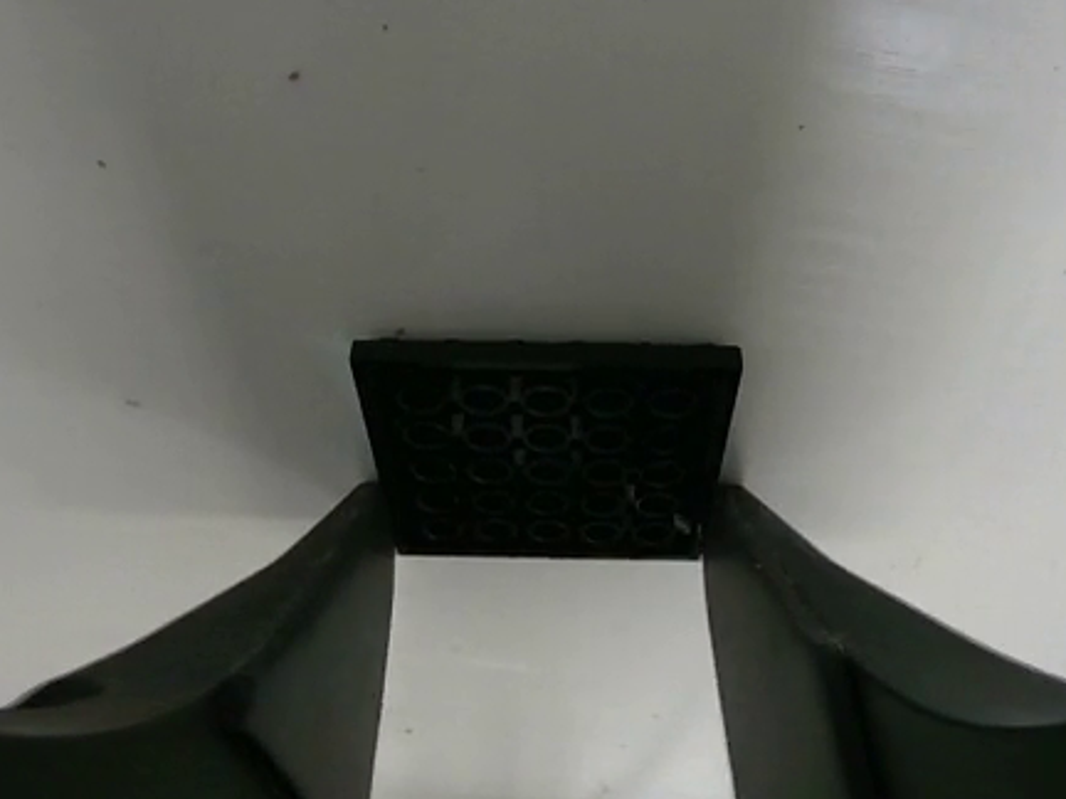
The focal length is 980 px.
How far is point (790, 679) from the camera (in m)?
0.087
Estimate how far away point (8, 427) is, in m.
0.133
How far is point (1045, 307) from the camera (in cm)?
11.2
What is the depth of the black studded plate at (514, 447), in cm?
13.0
